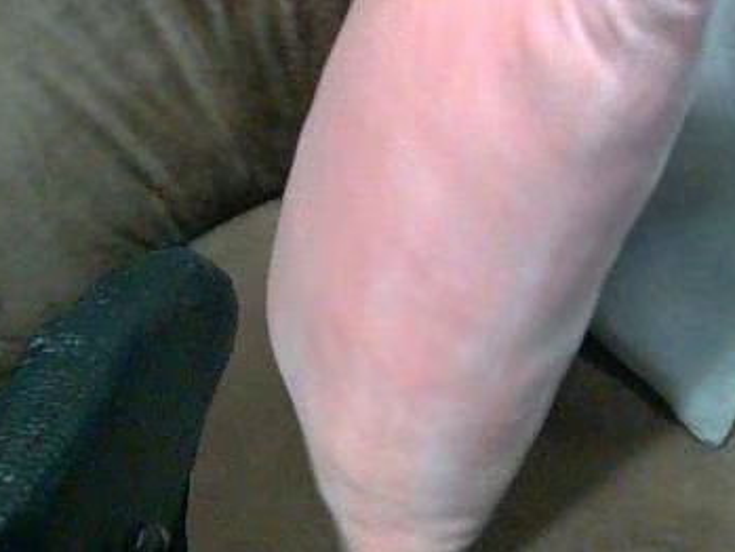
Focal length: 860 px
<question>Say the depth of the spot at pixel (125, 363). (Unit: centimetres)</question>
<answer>7.1 centimetres.</answer>
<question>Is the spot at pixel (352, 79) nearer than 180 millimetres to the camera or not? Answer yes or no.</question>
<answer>No.</answer>
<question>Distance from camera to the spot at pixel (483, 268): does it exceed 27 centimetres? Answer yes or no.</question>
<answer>Yes.</answer>
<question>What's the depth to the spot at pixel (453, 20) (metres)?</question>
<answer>0.386 metres.</answer>
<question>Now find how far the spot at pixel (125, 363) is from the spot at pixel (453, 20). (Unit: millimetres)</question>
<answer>344 millimetres.</answer>
